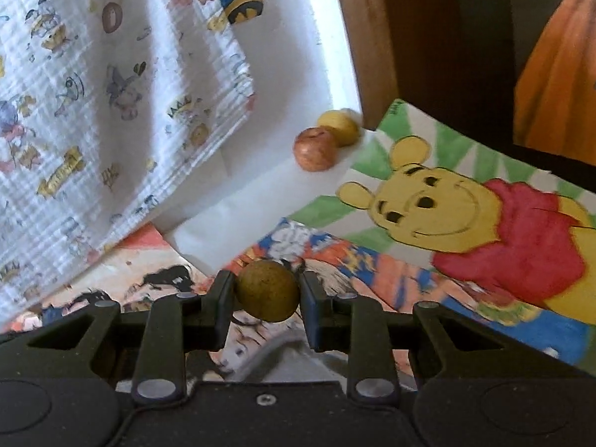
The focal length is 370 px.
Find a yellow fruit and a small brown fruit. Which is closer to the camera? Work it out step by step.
Yellow fruit: at (339, 124), depth ~ 56.5 cm
Small brown fruit: at (267, 291), depth ~ 13.1 cm
Compare the depths: 13.1 < 56.5
Closer: small brown fruit
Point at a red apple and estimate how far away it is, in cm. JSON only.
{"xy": [314, 149], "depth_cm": 52.8}
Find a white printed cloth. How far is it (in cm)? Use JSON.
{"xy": [38, 46], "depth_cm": 32.0}
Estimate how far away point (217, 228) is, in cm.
50.5
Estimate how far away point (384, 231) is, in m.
0.407
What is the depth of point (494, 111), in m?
0.603
